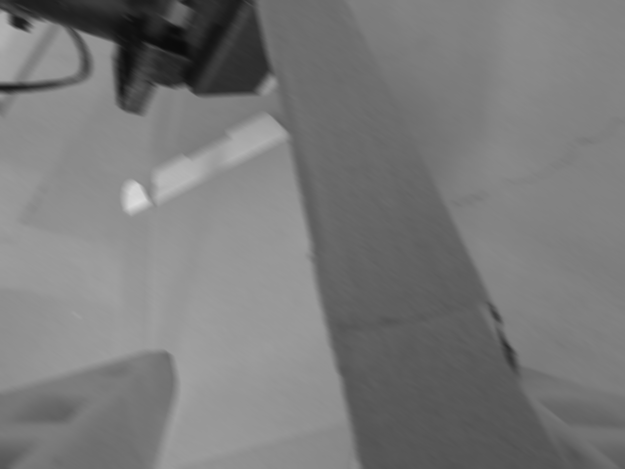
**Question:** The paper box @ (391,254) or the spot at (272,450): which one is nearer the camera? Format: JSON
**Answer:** {"value": "paper box @ (391,254)"}

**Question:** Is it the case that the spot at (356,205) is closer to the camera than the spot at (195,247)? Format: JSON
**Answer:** {"value": true}

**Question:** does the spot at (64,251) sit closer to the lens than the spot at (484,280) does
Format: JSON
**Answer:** {"value": false}

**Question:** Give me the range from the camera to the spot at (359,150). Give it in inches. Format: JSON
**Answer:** {"value_in": 2.9}

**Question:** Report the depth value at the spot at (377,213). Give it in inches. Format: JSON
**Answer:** {"value_in": 2.6}

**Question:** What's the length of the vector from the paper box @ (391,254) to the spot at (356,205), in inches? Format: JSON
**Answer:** {"value_in": 0.4}

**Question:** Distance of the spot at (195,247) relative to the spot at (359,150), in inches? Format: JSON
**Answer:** {"value_in": 9.3}

